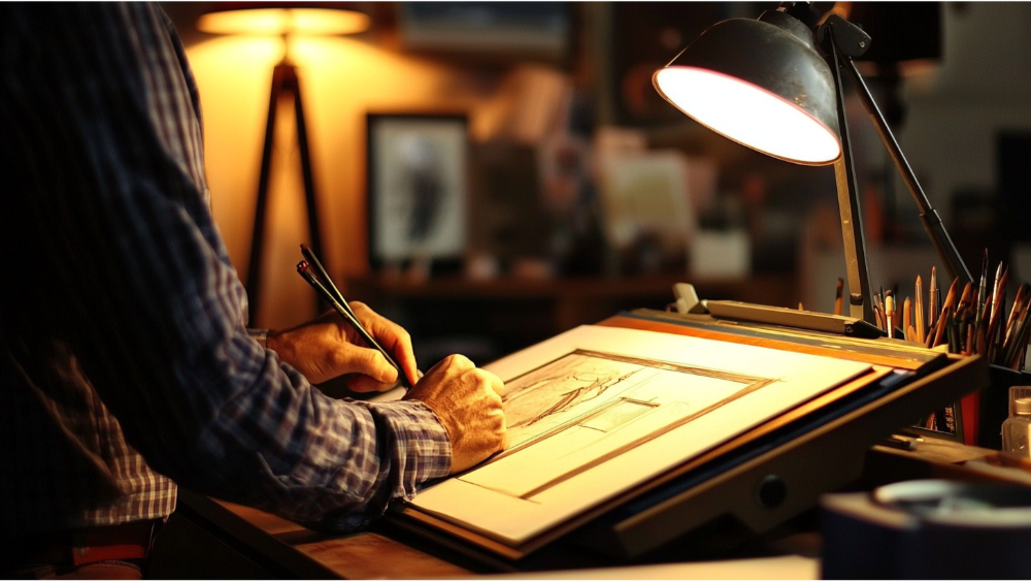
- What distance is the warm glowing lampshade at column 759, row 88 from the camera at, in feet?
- ~4.8 ft
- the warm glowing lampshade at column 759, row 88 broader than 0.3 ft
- Yes
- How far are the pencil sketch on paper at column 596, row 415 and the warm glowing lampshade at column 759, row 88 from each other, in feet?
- ~1.2 ft
